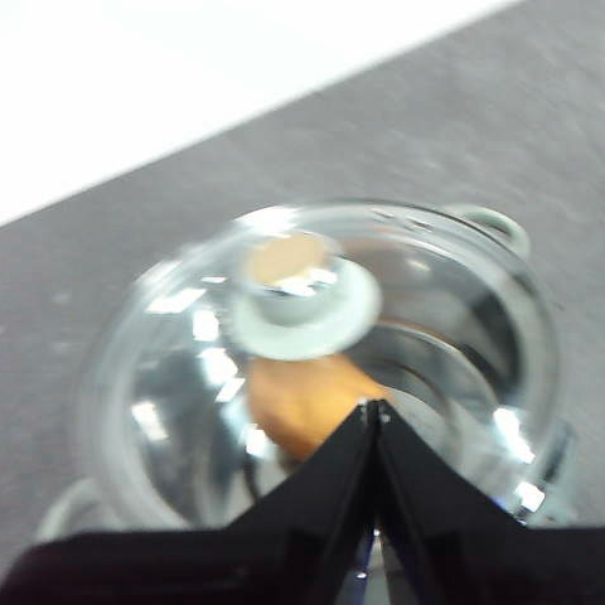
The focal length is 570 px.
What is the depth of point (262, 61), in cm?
76.7
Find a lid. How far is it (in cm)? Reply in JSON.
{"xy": [327, 342], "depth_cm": 25.0}
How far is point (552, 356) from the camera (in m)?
0.278
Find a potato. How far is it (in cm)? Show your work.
Location: (308, 402)
Endpoints: (259, 425), (346, 356)
Span in the image = sqrt((346 - 259)^2 + (425 - 356)^2) = 111 px
Real span ≈ 5.6 cm
Distance from the camera = focal length * real span / span in the image = 570 * 5.6 / 111 = 28.8 cm
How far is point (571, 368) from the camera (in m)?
0.423
